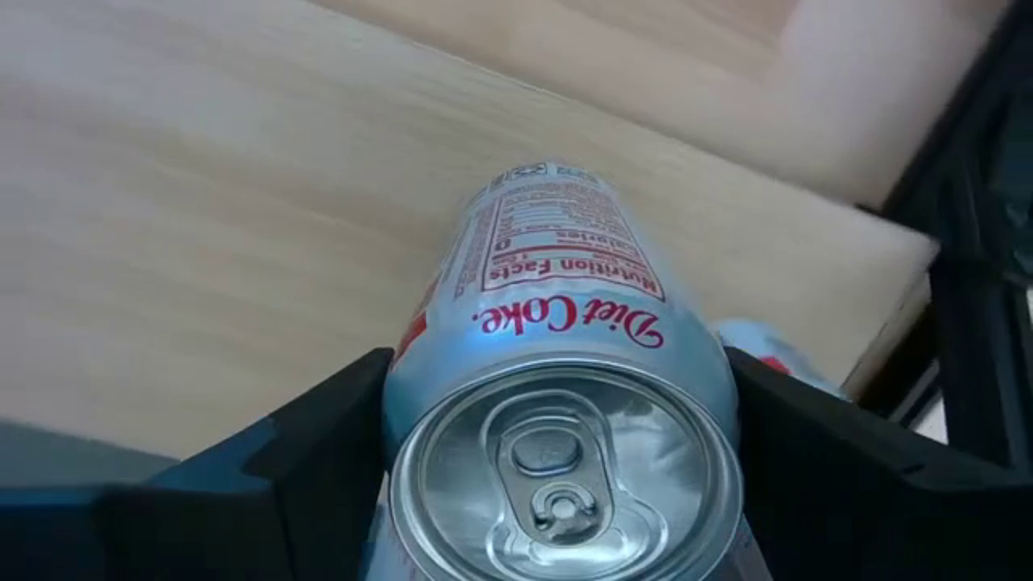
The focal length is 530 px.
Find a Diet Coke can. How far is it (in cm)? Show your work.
Pixel: (556, 410)
Opposite edges: (388, 372), (730, 372)
Size in the image = 730 − 388 = 342 px
True size ≈ 5.7 cm
Depth = focal length × true size ÷ size in the image = 530 × 5.7 ÷ 342 = 8.8 cm
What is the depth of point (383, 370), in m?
0.095
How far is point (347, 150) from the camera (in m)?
0.180
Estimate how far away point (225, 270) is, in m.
0.195
